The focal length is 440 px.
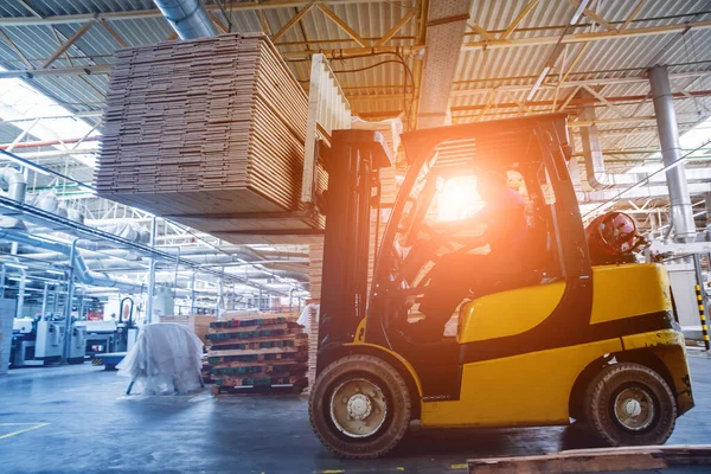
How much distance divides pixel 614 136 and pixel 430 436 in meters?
16.1

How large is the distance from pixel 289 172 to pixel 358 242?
107 cm

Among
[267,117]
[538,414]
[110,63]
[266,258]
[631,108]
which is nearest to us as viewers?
[538,414]

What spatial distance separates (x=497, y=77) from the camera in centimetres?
1145

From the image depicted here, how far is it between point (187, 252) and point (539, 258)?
17.1 metres

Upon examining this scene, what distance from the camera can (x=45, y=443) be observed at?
4.04 m

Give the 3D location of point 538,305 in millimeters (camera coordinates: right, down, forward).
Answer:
(1328, 494, 3172)

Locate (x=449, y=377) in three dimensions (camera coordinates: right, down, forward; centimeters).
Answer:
(70, 104, 323)

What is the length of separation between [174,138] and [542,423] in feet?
12.1

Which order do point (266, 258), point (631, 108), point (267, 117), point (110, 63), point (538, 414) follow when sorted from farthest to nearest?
point (266, 258) → point (631, 108) → point (110, 63) → point (267, 117) → point (538, 414)

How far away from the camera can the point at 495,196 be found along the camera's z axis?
347cm

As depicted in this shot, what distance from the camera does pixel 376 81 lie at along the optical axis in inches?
447

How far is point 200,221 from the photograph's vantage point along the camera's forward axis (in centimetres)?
468

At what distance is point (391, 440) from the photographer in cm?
313

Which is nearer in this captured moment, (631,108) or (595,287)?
(595,287)

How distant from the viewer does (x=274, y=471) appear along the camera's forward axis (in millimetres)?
2998

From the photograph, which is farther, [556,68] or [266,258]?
[266,258]

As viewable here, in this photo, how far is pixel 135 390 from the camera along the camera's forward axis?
7875mm

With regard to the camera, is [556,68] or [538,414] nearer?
[538,414]

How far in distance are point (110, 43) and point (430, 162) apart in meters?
9.56

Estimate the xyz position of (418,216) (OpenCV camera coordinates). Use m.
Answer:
(0.52, -0.17, 3.55)

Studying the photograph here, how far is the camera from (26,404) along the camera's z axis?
6.61 metres

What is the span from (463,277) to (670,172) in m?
11.3
